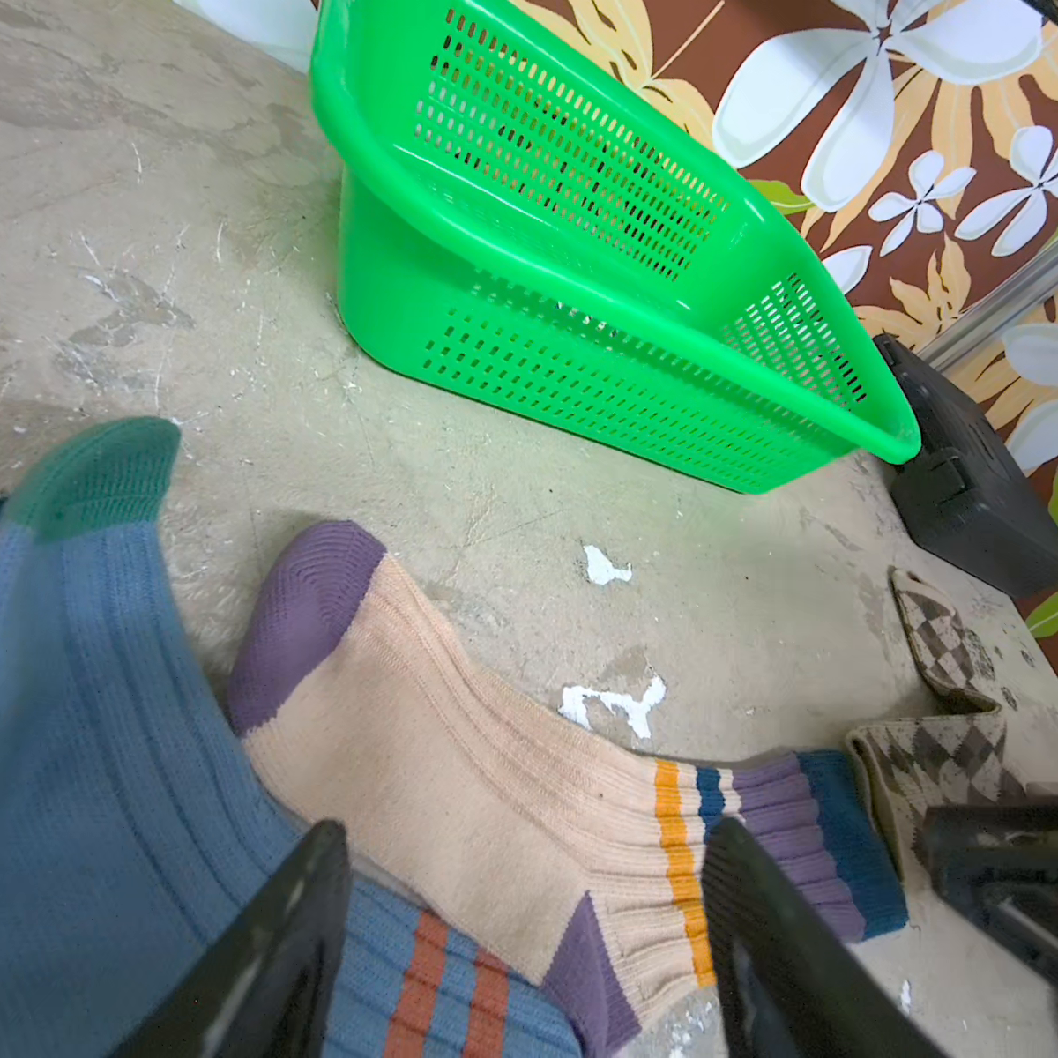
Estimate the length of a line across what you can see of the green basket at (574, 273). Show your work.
Actual size ≈ 30.8 cm
Edges: (313, 87), (829, 460)
Size in the image = √((829 − 313)² + (460 − 87)²) = 637 px
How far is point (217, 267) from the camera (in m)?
0.260
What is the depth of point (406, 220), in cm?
19.3
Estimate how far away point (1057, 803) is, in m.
0.219
